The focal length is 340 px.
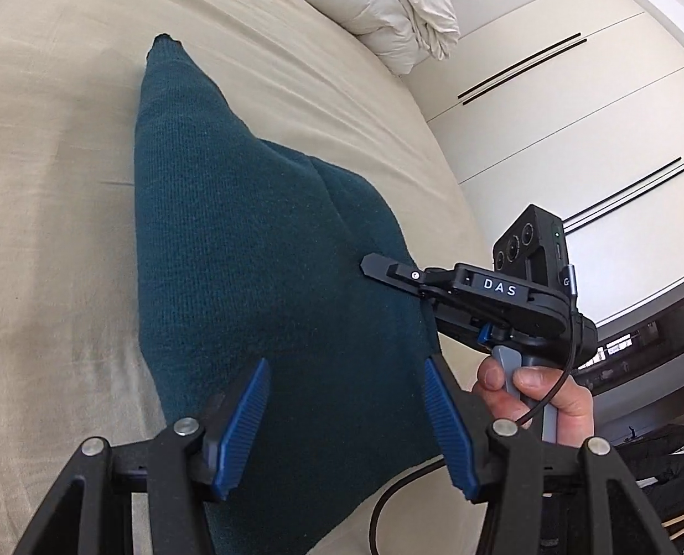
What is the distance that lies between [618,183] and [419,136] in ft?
3.893

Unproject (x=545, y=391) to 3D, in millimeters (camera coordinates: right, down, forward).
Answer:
(152, 85, 211)

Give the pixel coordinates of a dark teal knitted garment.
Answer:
(262, 277)

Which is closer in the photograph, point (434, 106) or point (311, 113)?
point (311, 113)

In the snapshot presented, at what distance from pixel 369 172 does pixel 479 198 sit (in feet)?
4.646

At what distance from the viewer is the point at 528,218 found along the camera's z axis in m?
0.269

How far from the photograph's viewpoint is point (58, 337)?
120mm

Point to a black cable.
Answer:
(374,525)

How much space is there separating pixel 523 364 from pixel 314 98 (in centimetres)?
44.8

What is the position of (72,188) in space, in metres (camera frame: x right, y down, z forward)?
(-0.158, -0.052, 0.147)

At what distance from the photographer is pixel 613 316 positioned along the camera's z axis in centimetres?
121.8

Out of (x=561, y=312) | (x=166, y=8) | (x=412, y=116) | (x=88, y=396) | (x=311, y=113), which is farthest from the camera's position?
(x=412, y=116)

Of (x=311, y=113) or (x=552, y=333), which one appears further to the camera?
(x=311, y=113)

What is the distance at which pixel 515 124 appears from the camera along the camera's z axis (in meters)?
1.577

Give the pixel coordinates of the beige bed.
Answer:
(13, 166)

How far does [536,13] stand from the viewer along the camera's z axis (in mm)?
1458

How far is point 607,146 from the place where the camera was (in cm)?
125.4

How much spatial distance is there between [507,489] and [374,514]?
0.736ft

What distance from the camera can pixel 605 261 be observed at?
1.265 meters

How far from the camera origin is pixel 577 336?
222 millimetres
